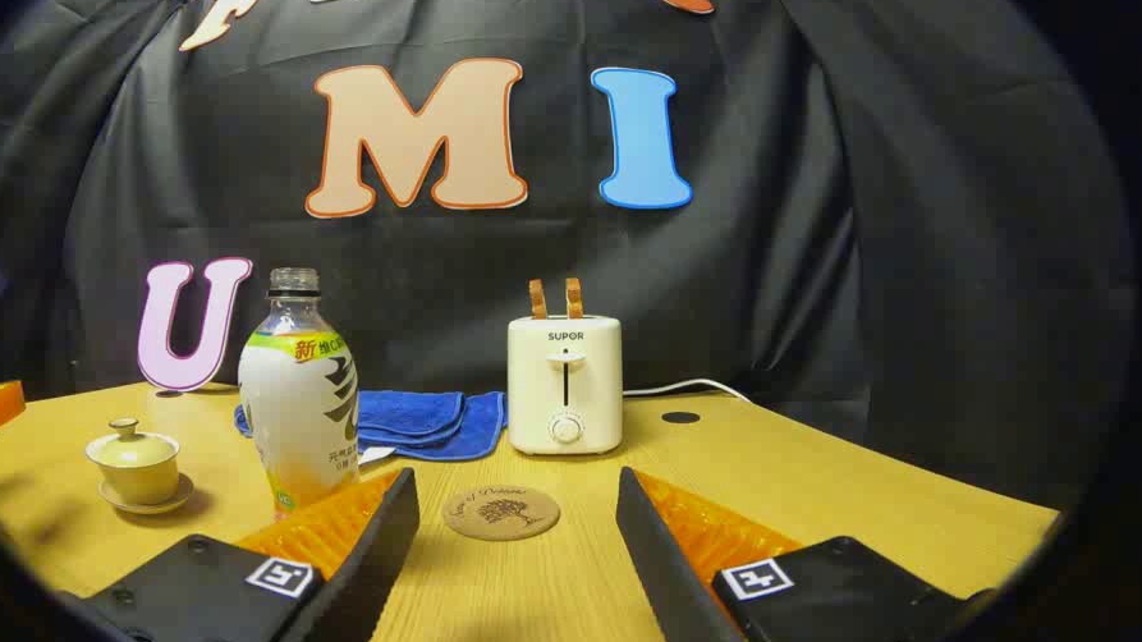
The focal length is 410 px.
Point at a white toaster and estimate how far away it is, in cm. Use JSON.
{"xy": [564, 383], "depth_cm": 40.7}
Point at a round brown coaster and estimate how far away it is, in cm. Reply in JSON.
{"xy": [501, 510], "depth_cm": 28.6}
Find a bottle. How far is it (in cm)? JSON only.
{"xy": [297, 394], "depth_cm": 15.8}
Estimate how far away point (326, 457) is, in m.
0.166
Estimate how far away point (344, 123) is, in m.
0.570
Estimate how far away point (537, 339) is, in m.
0.413
